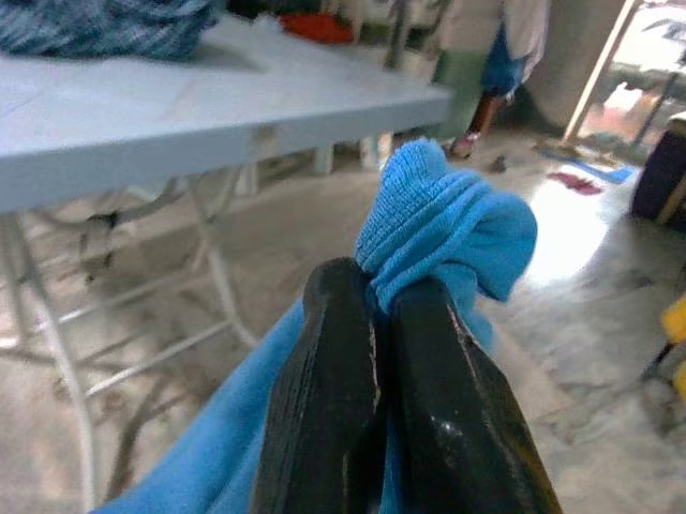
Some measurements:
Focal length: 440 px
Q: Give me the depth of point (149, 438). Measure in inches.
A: 36.2 inches.
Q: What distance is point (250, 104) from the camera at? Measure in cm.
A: 49.6 centimetres.
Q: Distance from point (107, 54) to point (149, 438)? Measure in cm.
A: 74.7 centimetres.
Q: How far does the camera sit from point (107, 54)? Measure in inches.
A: 21.7 inches.
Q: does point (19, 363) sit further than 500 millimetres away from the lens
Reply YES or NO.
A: YES.
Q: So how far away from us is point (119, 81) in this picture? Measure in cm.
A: 49.6 centimetres.
